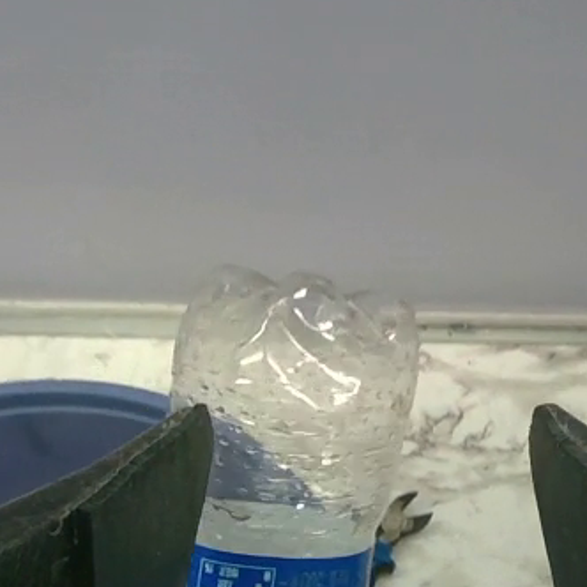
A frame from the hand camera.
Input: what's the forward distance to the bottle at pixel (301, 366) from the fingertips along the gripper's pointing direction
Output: About 1.9 cm
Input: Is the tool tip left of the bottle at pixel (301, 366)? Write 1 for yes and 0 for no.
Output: 0
